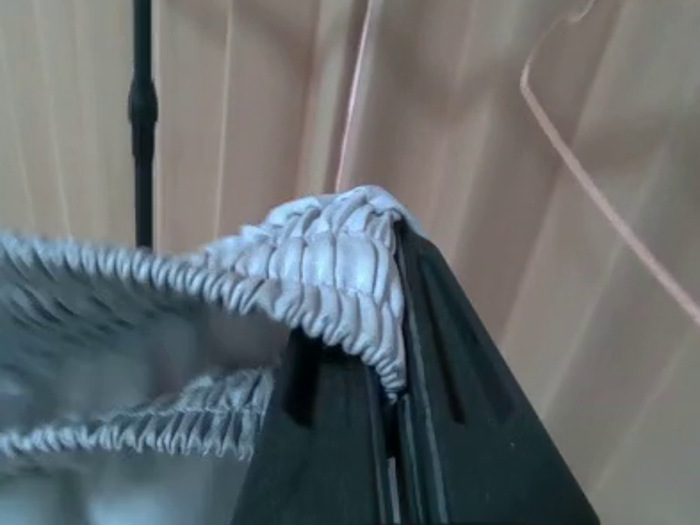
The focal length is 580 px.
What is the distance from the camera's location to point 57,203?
3.625 ft

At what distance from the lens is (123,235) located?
1.031 metres

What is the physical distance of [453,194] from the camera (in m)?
0.696

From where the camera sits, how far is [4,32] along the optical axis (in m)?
0.969

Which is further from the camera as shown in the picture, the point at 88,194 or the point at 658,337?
the point at 88,194

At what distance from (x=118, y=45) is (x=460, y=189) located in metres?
0.541

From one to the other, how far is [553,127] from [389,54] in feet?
0.644

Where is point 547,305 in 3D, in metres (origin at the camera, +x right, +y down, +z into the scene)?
(0.237, 0.052, 0.697)

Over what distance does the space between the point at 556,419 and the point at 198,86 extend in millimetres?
665

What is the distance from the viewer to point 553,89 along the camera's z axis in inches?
23.18

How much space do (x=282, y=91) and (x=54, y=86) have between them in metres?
0.473

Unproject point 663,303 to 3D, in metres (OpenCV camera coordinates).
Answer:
(0.337, 0.044, 0.627)

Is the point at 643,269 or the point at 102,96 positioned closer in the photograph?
the point at 643,269

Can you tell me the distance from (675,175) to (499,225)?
0.608ft

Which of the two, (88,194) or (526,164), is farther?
(88,194)

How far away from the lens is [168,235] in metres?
0.977

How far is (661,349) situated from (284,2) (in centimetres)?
58.5

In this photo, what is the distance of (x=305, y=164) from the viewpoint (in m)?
0.787

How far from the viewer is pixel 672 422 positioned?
2.204 ft

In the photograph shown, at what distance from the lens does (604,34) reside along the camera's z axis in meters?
0.548

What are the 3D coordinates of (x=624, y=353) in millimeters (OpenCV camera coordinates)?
(317, 105, 672)
